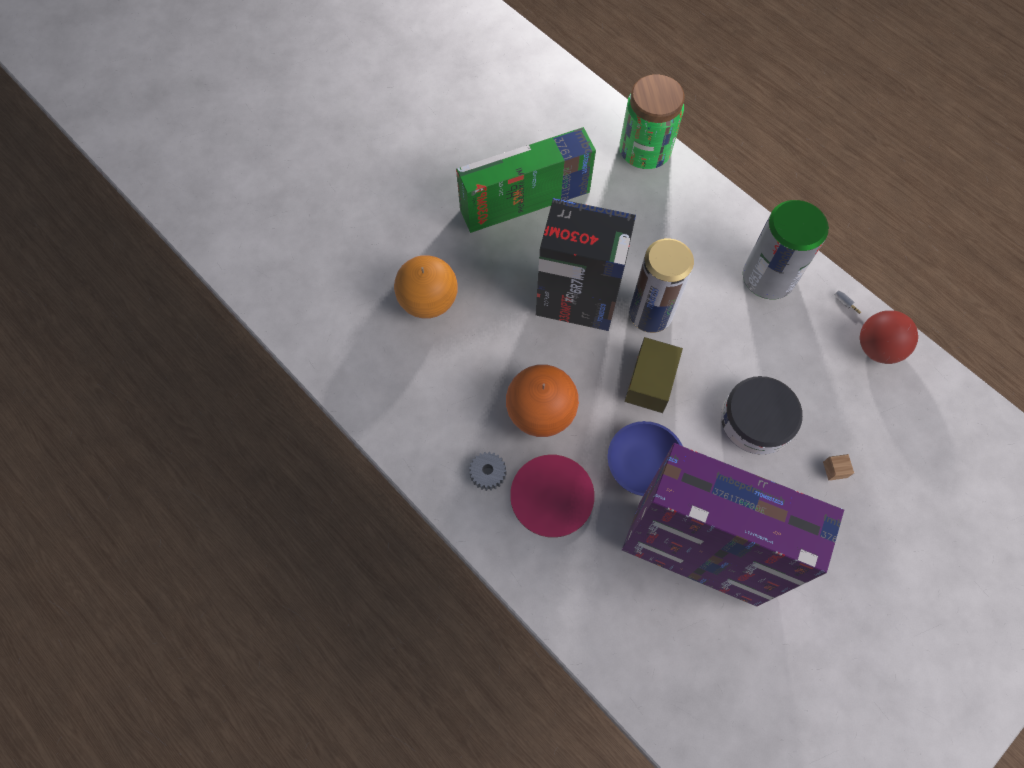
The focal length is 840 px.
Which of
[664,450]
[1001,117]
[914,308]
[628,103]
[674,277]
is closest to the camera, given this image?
[674,277]

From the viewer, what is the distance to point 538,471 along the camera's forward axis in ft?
3.094

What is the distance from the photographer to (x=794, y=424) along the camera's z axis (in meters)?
0.932

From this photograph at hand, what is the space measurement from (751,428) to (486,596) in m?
0.819

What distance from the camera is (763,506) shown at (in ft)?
2.344

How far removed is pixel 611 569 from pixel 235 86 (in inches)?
32.12

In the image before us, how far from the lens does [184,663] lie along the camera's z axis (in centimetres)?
155.1

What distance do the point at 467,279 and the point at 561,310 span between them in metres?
0.130

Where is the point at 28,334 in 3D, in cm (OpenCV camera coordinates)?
(-103.7, -10.6, 180.3)

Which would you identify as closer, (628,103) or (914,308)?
(628,103)

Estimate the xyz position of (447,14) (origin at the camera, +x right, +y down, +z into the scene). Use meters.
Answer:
(-0.092, -0.528, 1.202)

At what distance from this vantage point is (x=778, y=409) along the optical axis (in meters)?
0.939

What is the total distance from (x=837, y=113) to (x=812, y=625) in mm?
1533

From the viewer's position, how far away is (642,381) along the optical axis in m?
0.945

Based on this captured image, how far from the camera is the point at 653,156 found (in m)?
1.071

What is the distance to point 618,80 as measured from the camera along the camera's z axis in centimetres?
206.5
